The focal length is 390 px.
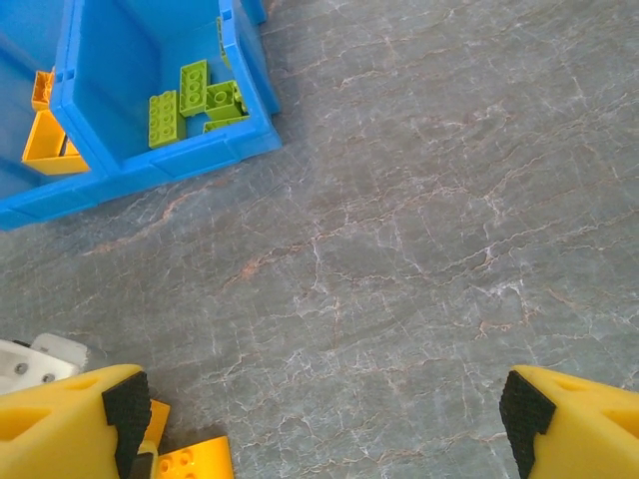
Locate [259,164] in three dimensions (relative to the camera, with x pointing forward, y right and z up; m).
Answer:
(0.379, -0.063, 0.070)

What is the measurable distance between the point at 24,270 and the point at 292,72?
35.0 centimetres

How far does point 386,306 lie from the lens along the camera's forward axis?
0.301 metres

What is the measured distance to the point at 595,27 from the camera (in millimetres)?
342

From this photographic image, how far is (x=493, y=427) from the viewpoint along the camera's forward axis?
0.838ft

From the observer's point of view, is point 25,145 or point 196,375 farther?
point 25,145

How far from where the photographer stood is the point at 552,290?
27.6 cm

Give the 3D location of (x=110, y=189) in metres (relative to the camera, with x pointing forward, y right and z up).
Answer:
(0.361, -0.199, 0.044)

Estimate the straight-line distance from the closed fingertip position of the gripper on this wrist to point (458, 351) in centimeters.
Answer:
21.3

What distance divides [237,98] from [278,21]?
13.6 centimetres

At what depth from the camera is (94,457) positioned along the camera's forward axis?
7.3 cm

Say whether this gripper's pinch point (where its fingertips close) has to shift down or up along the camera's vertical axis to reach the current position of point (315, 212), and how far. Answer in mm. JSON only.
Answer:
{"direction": "up", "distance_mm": 57}

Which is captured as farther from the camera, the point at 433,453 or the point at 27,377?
the point at 433,453

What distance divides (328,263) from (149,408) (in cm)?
23.5

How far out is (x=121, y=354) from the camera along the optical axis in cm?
34.2

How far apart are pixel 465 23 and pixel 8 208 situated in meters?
0.473

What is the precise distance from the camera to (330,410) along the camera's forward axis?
0.932 ft

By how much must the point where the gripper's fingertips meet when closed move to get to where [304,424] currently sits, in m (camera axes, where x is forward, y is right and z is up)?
(0.192, -0.015, -0.103)

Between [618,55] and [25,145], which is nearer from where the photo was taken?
[618,55]

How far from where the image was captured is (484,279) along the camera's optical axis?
0.952ft

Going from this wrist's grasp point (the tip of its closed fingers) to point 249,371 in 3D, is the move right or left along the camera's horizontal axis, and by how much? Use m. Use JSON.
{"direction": "left", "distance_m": 0.060}

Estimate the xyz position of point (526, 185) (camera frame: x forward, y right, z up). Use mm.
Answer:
(308, 161, 41)

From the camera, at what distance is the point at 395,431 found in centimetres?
26.9

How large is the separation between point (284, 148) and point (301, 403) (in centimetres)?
22.9

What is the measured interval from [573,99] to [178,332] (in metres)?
0.389

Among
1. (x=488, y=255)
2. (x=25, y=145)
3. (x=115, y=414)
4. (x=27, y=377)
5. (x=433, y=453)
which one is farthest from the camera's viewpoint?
(x=25, y=145)

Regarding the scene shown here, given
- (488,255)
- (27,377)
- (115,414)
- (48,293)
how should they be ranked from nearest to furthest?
(115,414) < (27,377) < (488,255) < (48,293)
